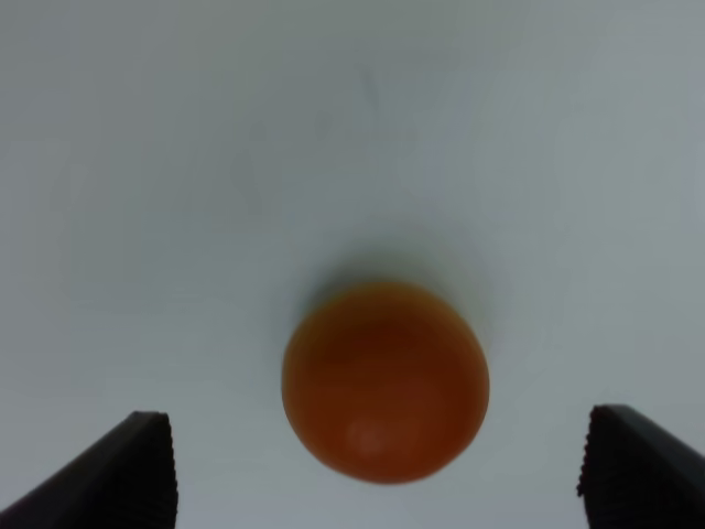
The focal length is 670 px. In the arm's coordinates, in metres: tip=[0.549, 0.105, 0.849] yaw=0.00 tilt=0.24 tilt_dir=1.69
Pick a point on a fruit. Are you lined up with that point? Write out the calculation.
Fruit: pixel (384, 380)
Spot straight below the gripper: (376, 317)
Gap right in the image ≈ 0.003 m
Gap up in the image ≈ -0.018 m
Image right, in the arm's axes = (cos(yaw), sin(yaw)) = (cos(0.00), sin(0.00)) = (1.000, 0.000)
Image up, in the arm's axes = (-sin(yaw), cos(yaw)) = (0.000, 1.000)
Move = gap right × image right + gap up × image up = 0.003 × (1.000, 0.000) + (-0.018) × (0.000, 1.000) = (0.003, -0.018) m
Goal = tip + move = (0.549, 0.105) + (0.003, -0.018) = (0.552, 0.087) m
Length of the move = √(0.003² + (-0.018)²) = 0.018 m
Lined up (within 0.02 m)? 0.018 < 0.02, so yes
